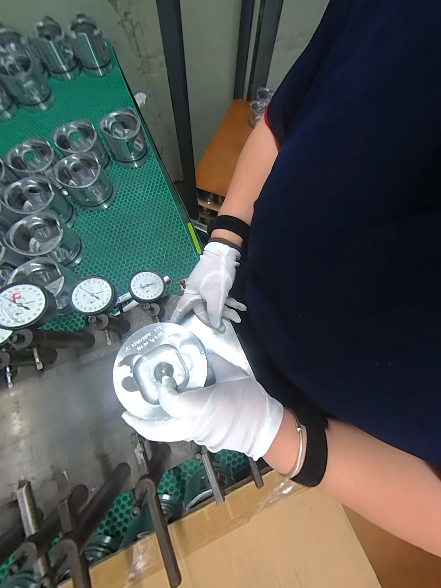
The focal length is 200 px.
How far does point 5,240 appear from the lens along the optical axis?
39.9cm

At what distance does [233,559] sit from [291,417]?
0.807ft

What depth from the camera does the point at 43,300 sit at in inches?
8.93

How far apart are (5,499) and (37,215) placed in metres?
0.49

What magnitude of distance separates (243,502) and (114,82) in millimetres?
1291

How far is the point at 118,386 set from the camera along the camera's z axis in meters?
0.22

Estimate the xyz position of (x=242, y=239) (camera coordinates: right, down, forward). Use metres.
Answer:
(0.032, -0.079, 0.286)

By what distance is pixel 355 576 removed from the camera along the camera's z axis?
272 mm

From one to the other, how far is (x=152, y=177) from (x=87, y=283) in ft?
1.51

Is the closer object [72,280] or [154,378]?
[154,378]

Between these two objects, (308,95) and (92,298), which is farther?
(92,298)

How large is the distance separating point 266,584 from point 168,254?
1.958 ft

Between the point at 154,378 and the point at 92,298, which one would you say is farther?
the point at 92,298

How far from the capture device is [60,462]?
0.28m

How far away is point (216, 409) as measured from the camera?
205 millimetres

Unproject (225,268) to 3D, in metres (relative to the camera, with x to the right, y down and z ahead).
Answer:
(0.006, -0.034, 0.264)

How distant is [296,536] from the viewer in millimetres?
281

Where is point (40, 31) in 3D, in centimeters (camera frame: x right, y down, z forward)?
(-59.4, -86.3, 64.5)

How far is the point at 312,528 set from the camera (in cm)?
27.9

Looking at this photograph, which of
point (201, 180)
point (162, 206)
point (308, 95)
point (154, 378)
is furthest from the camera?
point (201, 180)

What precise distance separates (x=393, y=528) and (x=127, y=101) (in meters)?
1.18

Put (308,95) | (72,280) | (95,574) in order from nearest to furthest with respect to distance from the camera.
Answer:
(308,95) < (95,574) < (72,280)

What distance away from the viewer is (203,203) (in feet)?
3.50
